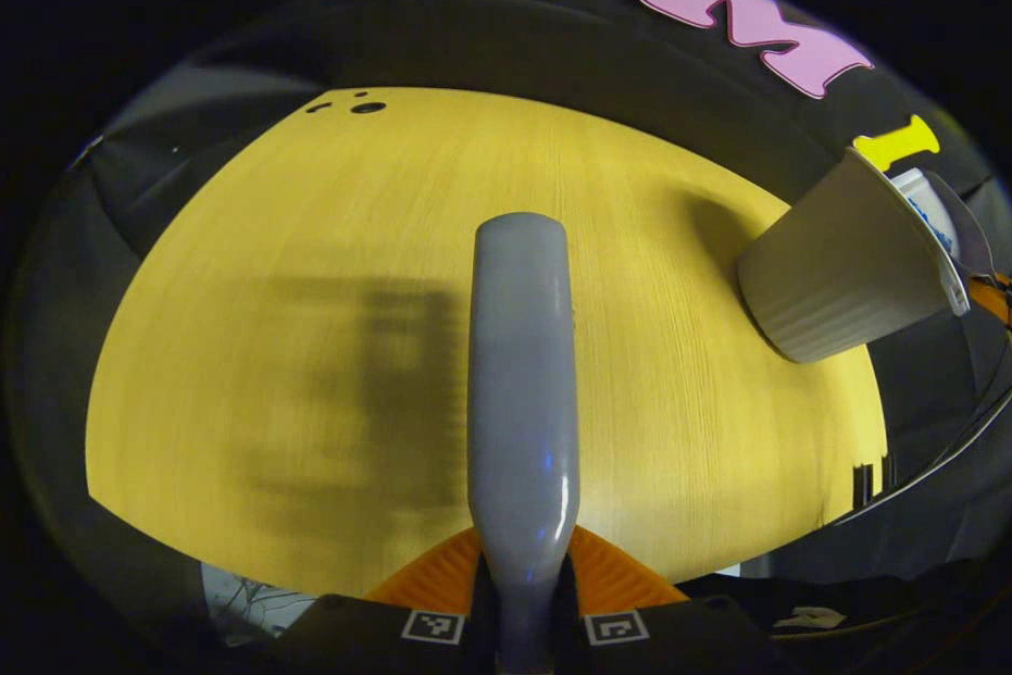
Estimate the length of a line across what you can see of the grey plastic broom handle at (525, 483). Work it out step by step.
Actual size ≈ 3.3 cm
Edges: (468, 485), (578, 482)
Apparent size = √((578 - 468)² + (485 - 482)²) = 110 px
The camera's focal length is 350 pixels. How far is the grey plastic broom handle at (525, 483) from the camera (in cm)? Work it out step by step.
Distance from the camera = focal length · actual size / apparent size = 350 · 3.3 / 110 = 10.5 cm
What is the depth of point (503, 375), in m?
0.104
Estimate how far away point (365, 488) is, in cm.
17.8
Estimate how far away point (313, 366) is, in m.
0.192
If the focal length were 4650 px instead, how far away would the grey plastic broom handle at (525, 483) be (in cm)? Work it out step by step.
Distance from the camera = focal length · actual size / apparent size = 4650 · 3.3 / 110 = 139.5 cm
